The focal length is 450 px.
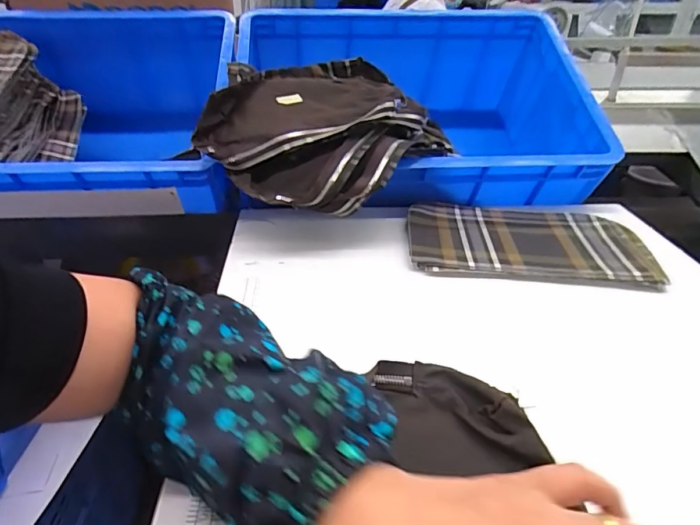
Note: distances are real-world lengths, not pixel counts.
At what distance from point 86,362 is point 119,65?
0.687 m

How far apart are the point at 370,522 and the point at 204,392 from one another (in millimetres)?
117

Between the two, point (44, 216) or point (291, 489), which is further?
point (44, 216)

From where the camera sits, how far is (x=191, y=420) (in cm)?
24.7

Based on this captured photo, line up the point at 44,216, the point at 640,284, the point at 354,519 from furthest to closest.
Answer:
1. the point at 44,216
2. the point at 640,284
3. the point at 354,519

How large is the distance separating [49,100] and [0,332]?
1.965ft

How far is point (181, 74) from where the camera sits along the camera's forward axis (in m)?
0.759

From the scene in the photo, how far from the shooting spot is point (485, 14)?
2.605 ft

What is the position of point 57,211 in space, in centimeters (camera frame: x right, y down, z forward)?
(-38.5, -6.8, 57.3)

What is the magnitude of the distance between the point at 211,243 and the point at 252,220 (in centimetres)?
8.5

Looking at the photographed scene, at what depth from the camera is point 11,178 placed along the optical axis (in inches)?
20.97

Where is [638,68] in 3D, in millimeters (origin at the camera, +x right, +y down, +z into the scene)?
(608, -411, 1005)

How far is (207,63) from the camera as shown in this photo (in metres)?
0.732

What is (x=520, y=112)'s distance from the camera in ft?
2.853

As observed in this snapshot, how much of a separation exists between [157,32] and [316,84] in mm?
309

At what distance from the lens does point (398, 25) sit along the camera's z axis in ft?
2.527

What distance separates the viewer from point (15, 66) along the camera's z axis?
0.617m

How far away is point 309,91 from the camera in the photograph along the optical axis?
1.975 ft

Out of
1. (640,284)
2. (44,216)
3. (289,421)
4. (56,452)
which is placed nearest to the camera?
(289,421)

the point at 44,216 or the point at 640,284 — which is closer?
the point at 640,284

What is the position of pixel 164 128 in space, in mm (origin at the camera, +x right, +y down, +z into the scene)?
(-351, -254, 836)

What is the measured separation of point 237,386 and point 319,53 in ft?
2.293

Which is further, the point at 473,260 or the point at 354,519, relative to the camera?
the point at 473,260
